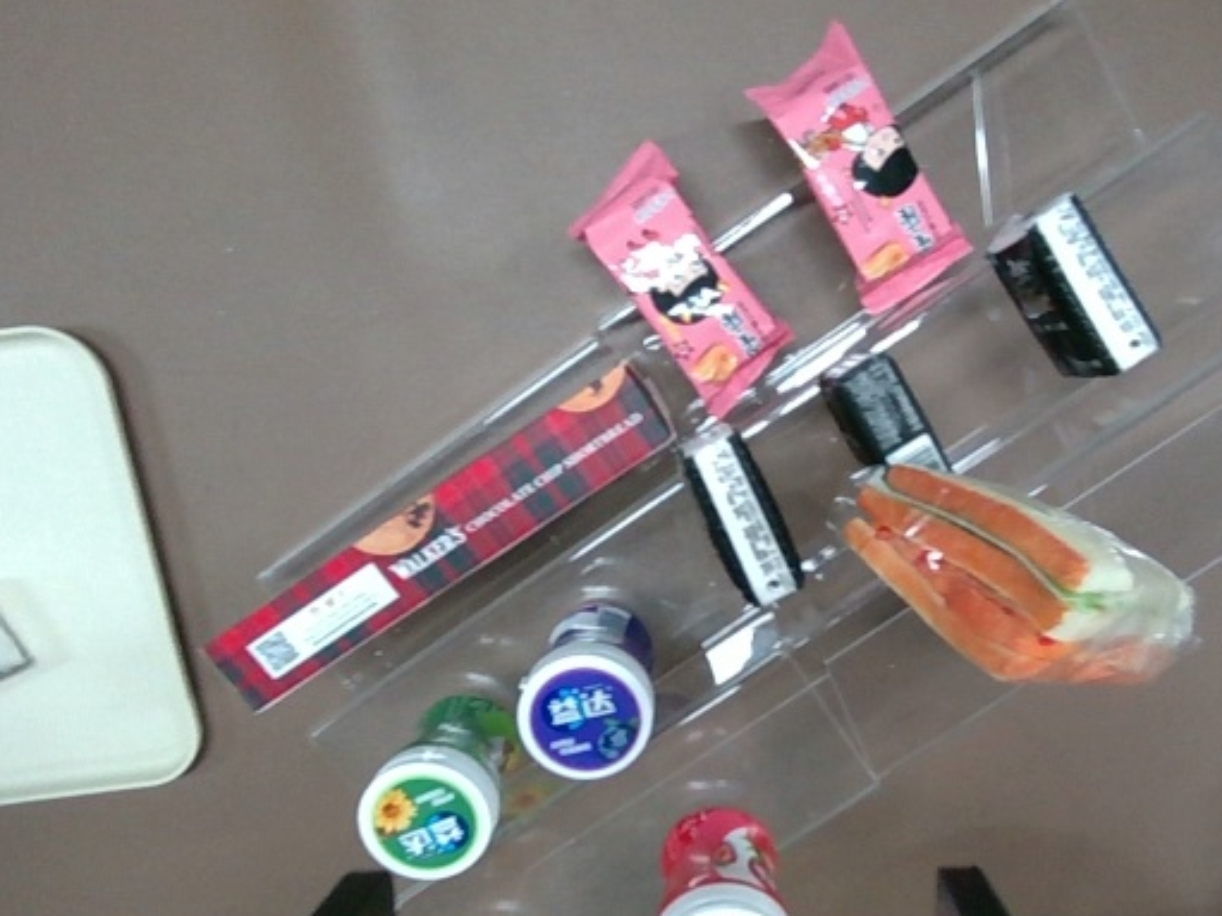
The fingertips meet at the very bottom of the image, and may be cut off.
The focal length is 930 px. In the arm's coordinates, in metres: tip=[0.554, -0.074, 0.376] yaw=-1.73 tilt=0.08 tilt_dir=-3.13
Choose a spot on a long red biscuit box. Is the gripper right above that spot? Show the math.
Long red biscuit box: at (603, 429)
Going straight down, the gripper lands at: (709, 516)
Error right in the image ≈ -0.044 m
Error up in the image ≈ 0.058 m
Image right, in the arm's axes = (cos(yaw), sin(yaw)) = (cos(-1.73), sin(-1.73)) = (-0.159, -0.987)
Image up, in the arm's axes = (-sin(yaw), cos(yaw)) = (0.987, -0.159)
Move = error right × image right + error up × image up = -0.044 × (-0.159, -0.987) + 0.058 × (0.987, -0.159) = (0.064, 0.034) m
Goal = tip + move = (0.554, -0.074) + (0.064, 0.034) = (0.618, -0.040) m
Distance to move = √(0.064² + 0.034²) = 0.072 m
Lined up (within 0.02 m)? 0.072 ≥ 0.02, so no
